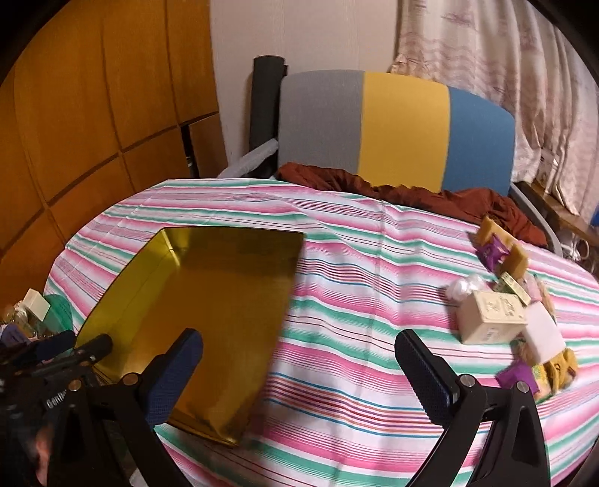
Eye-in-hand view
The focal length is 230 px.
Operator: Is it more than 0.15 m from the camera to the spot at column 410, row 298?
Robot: Yes.
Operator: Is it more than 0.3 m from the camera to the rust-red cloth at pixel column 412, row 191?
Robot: Yes.
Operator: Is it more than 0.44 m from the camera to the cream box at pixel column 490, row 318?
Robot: No.
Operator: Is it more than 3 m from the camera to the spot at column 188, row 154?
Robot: No.
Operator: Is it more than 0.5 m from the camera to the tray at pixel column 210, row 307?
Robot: No.
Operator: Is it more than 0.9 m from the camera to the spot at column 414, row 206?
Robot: No.
